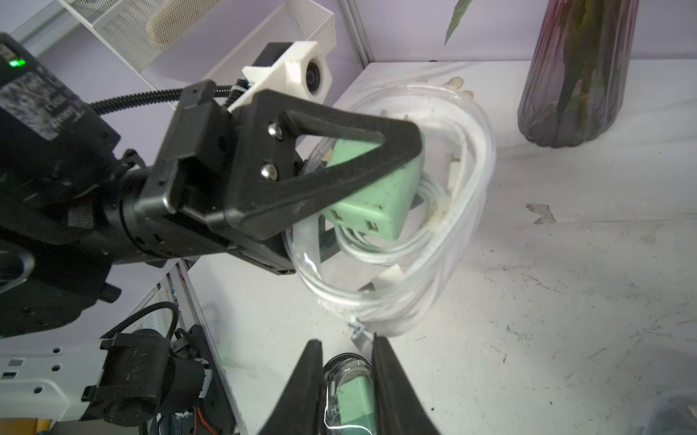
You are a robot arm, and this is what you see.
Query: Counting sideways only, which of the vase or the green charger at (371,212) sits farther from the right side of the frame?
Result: The green charger
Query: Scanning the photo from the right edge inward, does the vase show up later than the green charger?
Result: No
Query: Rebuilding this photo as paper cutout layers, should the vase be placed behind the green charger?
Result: Yes
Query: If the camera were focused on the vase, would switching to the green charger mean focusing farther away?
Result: No
